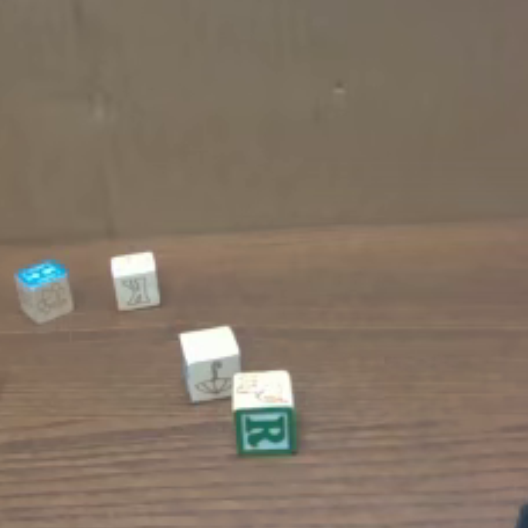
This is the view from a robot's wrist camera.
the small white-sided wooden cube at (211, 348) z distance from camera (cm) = 42
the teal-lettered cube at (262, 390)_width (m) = 0.03
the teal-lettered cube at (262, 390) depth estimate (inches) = 15
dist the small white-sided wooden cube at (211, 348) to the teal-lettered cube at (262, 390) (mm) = 50
